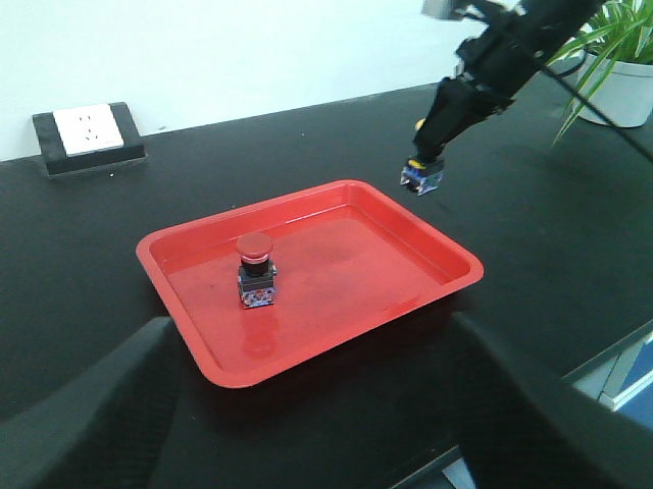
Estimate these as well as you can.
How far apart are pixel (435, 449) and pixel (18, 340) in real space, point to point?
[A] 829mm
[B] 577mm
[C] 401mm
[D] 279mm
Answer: C
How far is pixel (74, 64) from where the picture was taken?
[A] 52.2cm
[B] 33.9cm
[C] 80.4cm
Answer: C
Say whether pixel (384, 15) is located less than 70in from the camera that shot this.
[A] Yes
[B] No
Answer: A
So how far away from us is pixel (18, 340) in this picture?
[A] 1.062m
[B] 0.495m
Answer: B
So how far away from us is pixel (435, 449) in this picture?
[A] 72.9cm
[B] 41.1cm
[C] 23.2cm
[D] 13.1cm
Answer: B
